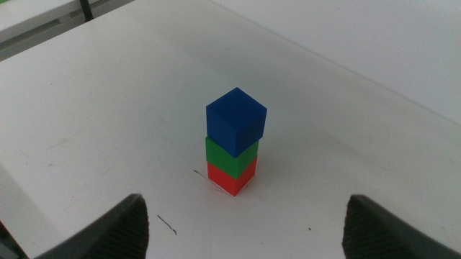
Q1. what sideways move puts the gripper in line with the green cube @ (231, 165) in cm?
A1. From here, 0.5 centimetres left.

Q2. Would a 20 centimetres advance of the TCP along its approach vector fall short of the green cube @ (231, 165)?
A2. yes

Q3. What's the forward offset of the blue cube @ (235, 114) from the fingertips along the tool axis in cm?
A3. 23.1 centimetres or so.

